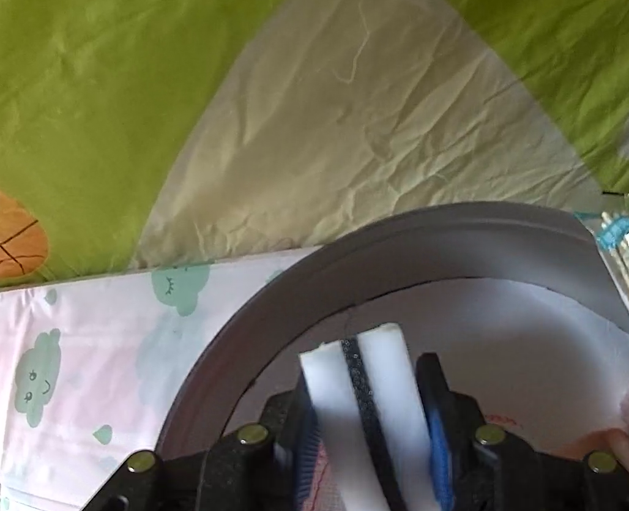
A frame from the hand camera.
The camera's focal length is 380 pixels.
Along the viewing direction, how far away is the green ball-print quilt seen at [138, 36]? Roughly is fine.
11 cm
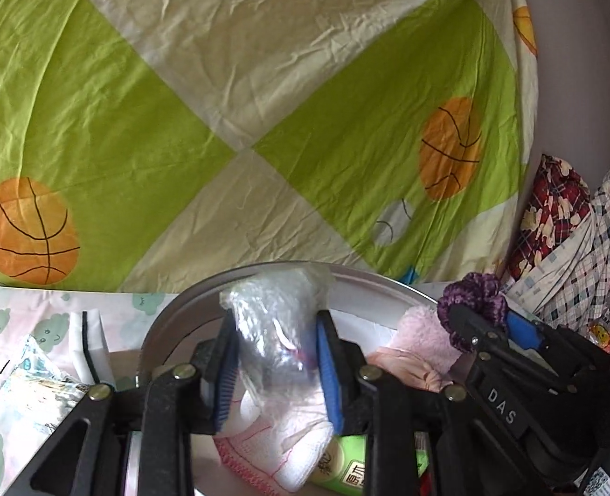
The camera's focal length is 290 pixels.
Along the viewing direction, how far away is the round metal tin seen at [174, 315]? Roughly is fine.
20 cm
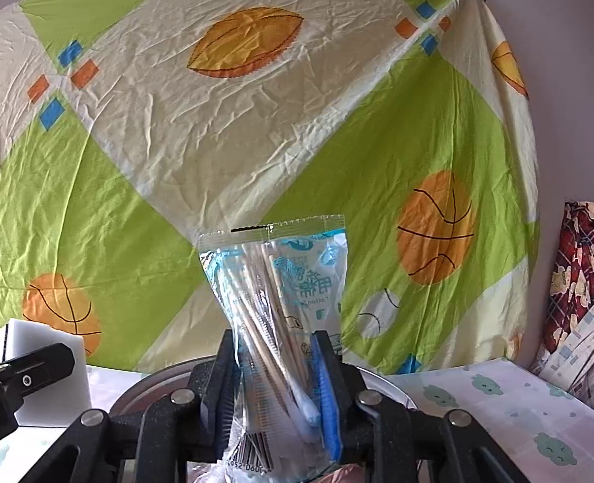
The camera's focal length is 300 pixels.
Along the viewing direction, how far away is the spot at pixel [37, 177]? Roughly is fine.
29 cm
